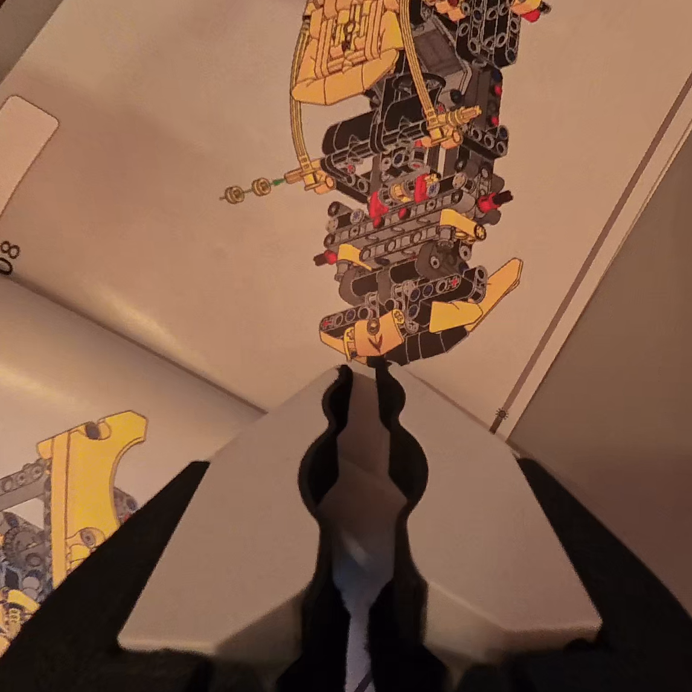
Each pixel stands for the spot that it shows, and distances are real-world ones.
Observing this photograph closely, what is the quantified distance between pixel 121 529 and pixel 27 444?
0.223ft

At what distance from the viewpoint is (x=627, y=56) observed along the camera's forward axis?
17.0 centimetres

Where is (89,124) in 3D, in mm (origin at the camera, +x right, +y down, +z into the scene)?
(-81, -67, 173)

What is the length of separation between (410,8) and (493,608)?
0.600 feet

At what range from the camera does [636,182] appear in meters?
0.163

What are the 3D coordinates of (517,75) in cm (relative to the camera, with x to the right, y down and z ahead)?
(5.7, -8.5, 17.1)

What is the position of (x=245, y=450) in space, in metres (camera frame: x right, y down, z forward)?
(-0.020, 0.022, 0.097)

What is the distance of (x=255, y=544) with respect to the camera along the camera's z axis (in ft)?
0.244

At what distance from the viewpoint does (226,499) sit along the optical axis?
0.084 metres

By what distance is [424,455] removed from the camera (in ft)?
0.309

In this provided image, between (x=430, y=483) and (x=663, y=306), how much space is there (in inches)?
4.71

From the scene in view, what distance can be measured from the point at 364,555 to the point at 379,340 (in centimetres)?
6.8

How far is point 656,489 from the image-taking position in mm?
148

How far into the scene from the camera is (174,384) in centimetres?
14.5

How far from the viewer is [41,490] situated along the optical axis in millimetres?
129

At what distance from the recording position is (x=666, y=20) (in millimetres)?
172
